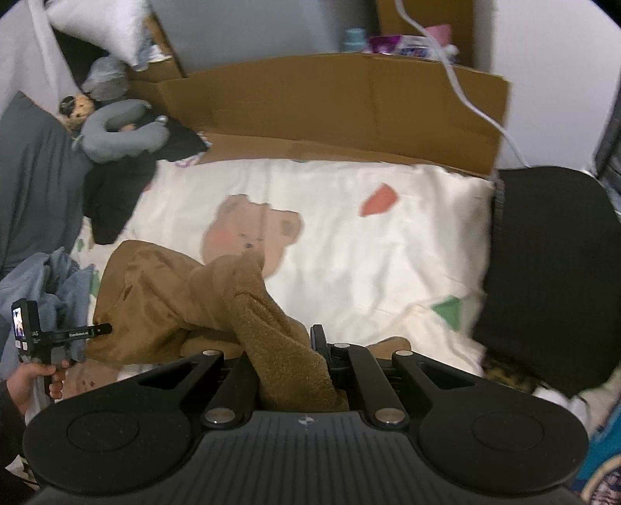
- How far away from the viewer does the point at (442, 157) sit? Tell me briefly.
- Depth: 49.5cm.
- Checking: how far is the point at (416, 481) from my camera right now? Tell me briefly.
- Maybe 3.7cm.
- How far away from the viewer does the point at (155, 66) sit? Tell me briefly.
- 57.7cm.
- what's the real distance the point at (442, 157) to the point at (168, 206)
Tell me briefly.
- 60.2cm or so.
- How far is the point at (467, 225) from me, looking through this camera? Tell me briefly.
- Its depth is about 41.1cm.
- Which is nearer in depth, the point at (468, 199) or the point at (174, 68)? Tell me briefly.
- It's the point at (468, 199).
